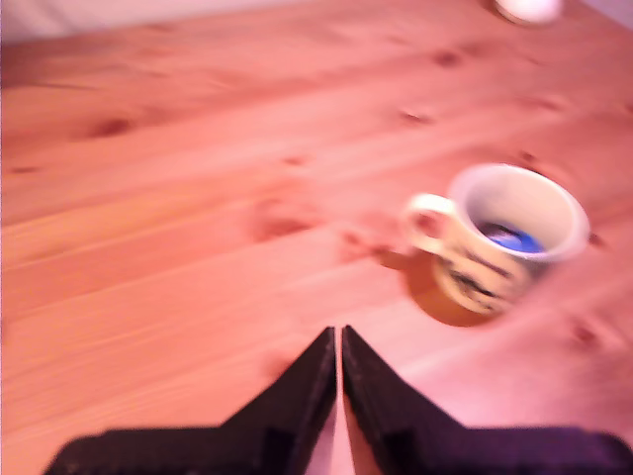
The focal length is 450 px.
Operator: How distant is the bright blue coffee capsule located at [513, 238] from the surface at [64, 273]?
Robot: Roughly 36.2 cm.
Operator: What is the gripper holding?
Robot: Nothing.
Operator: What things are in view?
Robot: A light-coloured mug with something blue and dark inside, a wooden table, part of a white object at the top edge, and the dark gripper fingers.
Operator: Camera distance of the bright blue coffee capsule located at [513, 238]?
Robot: Roughly 34.3 cm.
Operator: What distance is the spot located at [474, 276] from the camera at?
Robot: Roughly 33.5 cm.
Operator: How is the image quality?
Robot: Blurry, with a pinkish tint.
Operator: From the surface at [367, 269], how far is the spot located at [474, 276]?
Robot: Roughly 9.4 cm.
